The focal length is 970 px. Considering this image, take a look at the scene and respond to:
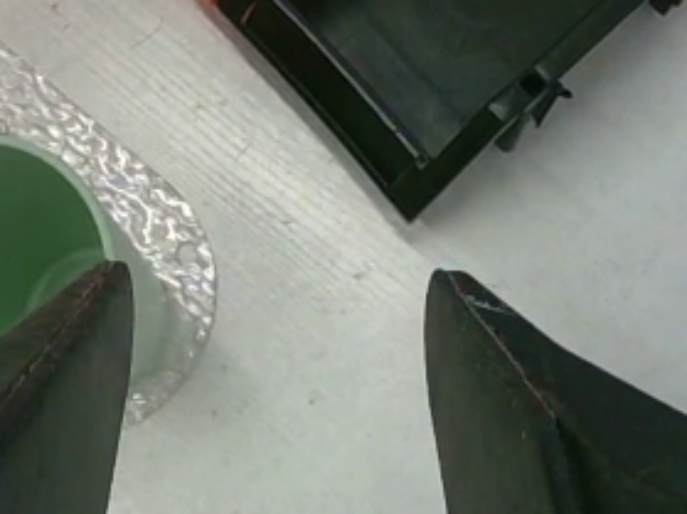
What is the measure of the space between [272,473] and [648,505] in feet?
1.096

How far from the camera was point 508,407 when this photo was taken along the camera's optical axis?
3.79 inches

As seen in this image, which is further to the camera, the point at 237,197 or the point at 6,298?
the point at 237,197

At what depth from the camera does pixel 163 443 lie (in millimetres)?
390

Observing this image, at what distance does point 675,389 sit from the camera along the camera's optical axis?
0.386m

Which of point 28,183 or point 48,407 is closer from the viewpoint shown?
point 48,407

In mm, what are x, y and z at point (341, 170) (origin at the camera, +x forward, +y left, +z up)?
(403, 1, 36)

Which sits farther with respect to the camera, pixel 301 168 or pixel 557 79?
pixel 301 168

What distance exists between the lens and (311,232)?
40.0 cm

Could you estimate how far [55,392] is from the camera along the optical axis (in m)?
0.102

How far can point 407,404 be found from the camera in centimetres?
38.9

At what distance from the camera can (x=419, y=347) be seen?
15.42 inches

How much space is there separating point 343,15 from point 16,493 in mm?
347

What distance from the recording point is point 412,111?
1.323 feet

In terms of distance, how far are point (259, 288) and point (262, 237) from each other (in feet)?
0.070

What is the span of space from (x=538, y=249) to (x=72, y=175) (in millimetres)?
200

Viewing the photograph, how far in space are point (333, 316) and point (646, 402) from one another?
0.301m

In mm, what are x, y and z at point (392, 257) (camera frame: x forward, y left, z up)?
(397, -19, 1)

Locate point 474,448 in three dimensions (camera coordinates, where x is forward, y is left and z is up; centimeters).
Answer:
(11.4, -1.5, -2.2)

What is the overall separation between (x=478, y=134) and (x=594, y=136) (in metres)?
0.090

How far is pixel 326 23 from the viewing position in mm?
410

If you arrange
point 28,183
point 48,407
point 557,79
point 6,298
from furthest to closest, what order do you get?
point 6,298
point 557,79
point 28,183
point 48,407

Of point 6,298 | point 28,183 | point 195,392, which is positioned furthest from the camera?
point 195,392
